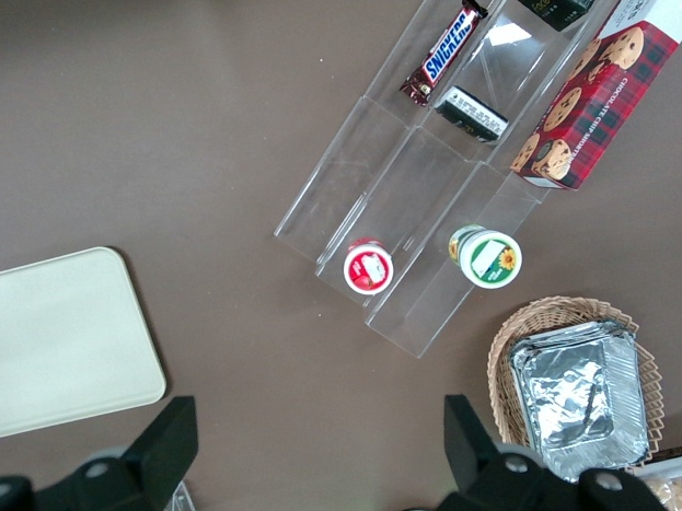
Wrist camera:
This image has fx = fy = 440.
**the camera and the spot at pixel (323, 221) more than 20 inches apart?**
Yep.

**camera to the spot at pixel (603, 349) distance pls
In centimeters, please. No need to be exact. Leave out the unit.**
56

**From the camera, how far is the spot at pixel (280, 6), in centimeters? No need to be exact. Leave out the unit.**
55

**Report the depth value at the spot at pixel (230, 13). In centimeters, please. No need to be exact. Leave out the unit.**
56

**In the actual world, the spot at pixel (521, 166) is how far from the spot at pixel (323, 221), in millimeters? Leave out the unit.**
263

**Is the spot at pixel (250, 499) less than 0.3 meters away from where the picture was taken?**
Nope.

